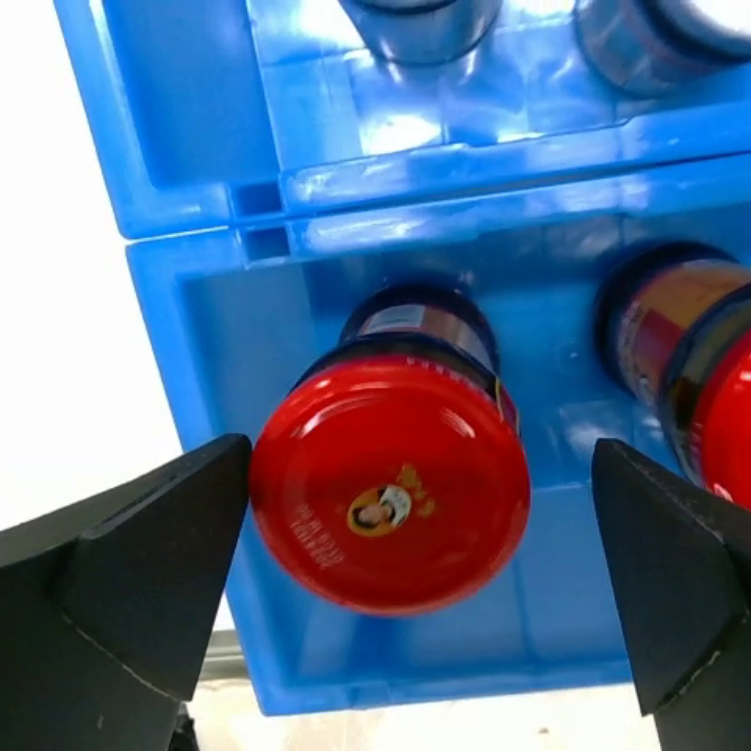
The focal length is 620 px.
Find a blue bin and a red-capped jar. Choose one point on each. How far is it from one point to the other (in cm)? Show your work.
Blue bin: at (244, 304), depth ≈ 19.6 cm
Red-capped jar: at (391, 473), depth ≈ 13.0 cm
Offset in the image plane ≈ 6.8 cm
Depth offset = 19.6 − 13.0 = 6.6 cm
Total distance = √(offset in the image plane² + depth offset²) = √(6.8² + 6.6²) = 9.5 cm
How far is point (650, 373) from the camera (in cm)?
17.9
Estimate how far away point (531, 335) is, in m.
0.266
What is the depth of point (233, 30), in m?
0.214
